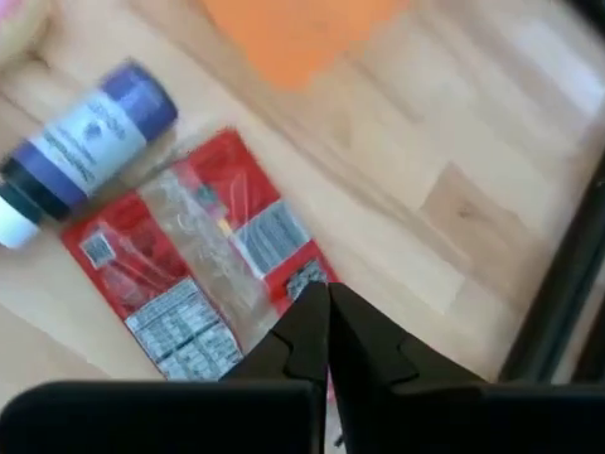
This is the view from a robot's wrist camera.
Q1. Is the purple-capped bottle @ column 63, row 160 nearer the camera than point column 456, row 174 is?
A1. yes

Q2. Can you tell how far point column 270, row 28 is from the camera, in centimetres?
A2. I'd say 24.4 centimetres.

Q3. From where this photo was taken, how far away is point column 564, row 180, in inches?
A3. That's 12.1 inches.

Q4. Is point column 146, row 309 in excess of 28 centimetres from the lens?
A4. no

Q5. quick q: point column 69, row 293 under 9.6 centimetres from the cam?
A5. no

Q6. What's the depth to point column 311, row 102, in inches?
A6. Roughly 9.8 inches.

